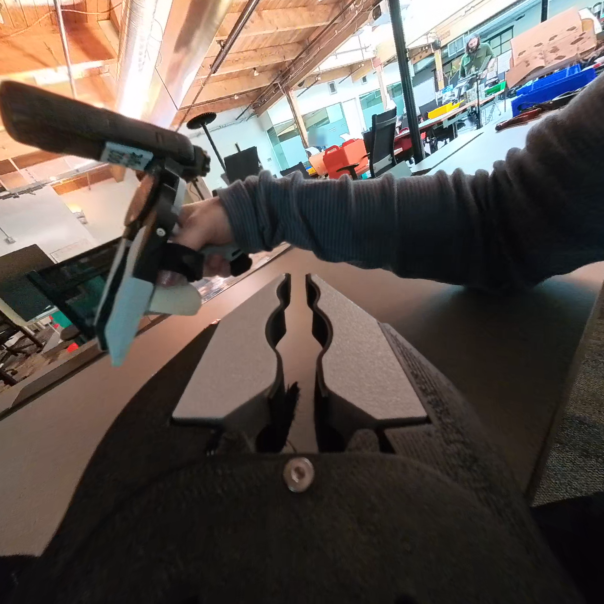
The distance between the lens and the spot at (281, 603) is 3.6 cm.
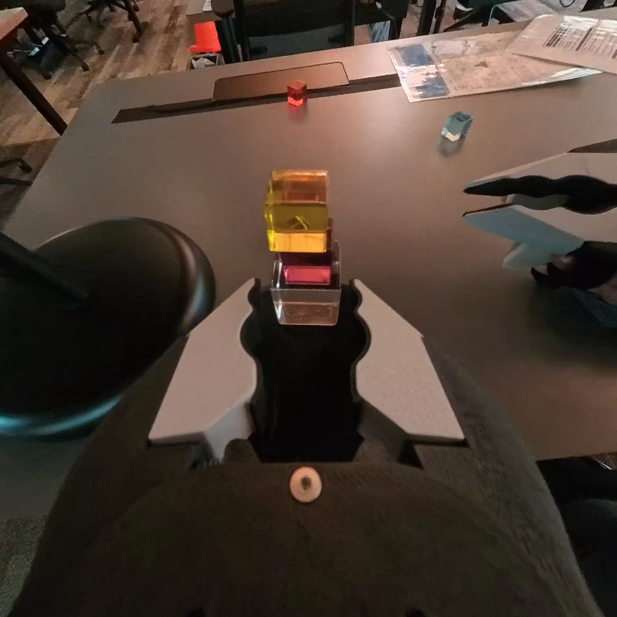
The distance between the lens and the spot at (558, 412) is 20.3 cm.
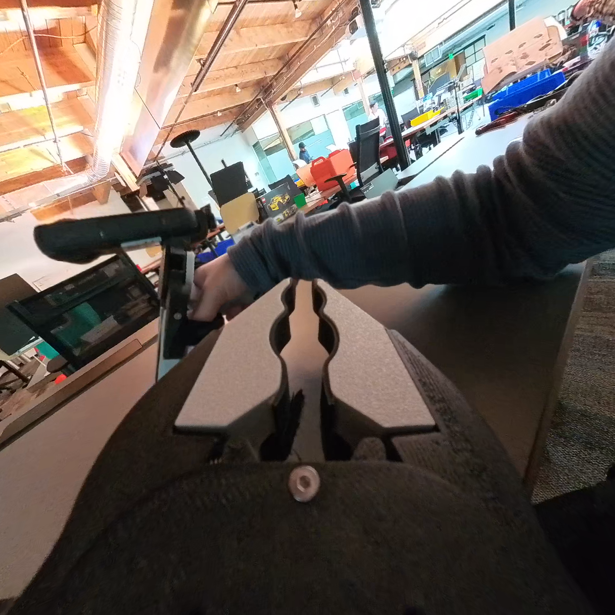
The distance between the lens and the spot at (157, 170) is 161.0 cm.
